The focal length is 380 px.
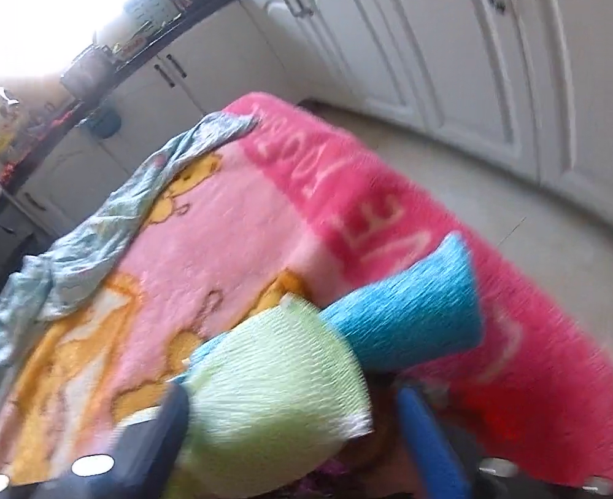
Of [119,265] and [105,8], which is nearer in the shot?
[119,265]

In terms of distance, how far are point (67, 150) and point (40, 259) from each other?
1060mm

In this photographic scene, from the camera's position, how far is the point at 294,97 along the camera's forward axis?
5.535ft

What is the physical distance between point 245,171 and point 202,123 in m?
0.275

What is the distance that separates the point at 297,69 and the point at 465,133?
90.5 cm

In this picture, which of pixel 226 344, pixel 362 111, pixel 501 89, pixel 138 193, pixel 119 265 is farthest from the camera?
pixel 362 111

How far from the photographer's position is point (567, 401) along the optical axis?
0.128m

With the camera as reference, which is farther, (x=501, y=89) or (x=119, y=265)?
(x=501, y=89)

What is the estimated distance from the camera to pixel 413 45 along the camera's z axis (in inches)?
32.62

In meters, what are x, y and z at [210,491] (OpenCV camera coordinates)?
(-0.032, 0.079, 0.103)

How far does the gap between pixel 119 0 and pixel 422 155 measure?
172.0 centimetres

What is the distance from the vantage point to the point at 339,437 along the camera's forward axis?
3.59 inches

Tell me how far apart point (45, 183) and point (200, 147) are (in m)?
1.252

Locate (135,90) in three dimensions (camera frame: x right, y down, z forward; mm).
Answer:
(-691, -678, 1343)

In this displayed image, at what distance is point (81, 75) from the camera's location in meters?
1.242

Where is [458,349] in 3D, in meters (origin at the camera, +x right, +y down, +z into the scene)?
(0.063, 0.040, 0.143)

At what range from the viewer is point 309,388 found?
100 mm

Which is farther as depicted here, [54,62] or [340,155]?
[54,62]

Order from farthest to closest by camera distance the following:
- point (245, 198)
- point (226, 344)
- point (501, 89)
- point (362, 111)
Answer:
point (362, 111), point (501, 89), point (245, 198), point (226, 344)

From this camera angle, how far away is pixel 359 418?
0.297 feet

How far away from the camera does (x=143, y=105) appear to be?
1.385 m

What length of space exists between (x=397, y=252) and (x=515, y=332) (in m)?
0.093

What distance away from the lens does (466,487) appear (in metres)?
0.064
